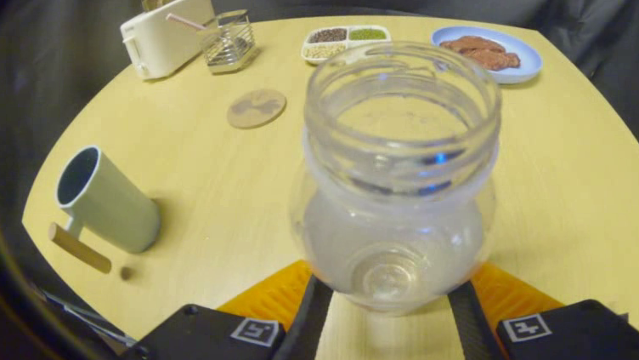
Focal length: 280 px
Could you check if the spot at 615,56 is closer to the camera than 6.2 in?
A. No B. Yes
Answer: A
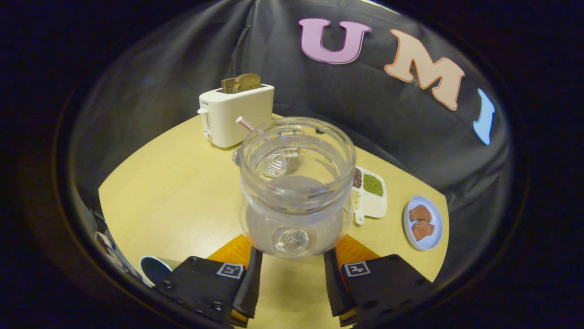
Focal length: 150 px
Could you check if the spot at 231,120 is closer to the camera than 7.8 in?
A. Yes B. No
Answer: B
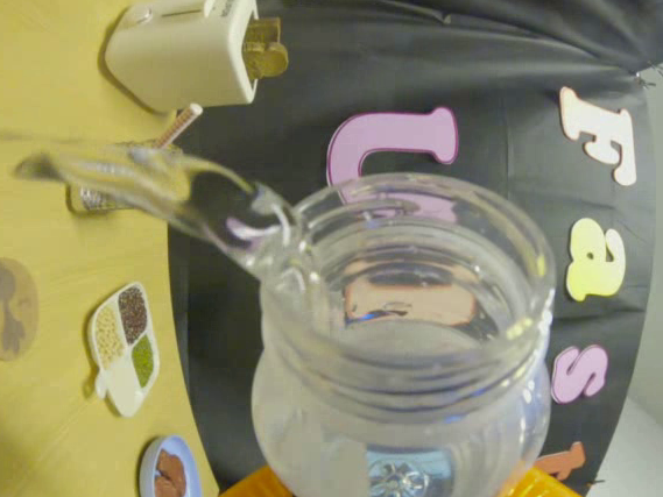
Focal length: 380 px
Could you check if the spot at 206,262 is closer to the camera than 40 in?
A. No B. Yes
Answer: B
